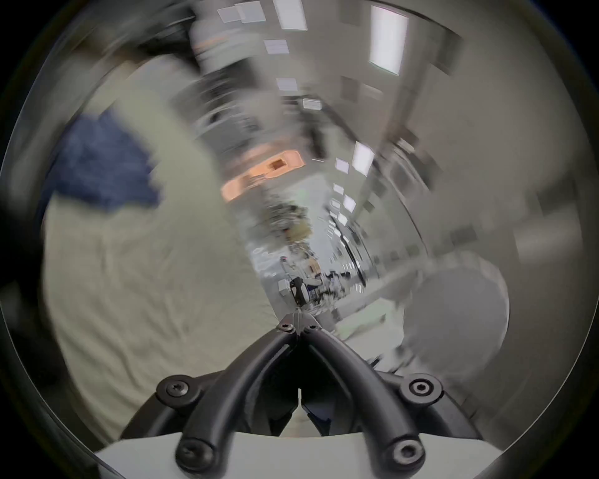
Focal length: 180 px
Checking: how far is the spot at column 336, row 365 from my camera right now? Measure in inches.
2.4 in
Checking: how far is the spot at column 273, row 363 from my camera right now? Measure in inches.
2.6 in
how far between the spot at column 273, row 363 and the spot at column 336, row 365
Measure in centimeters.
2.8 cm
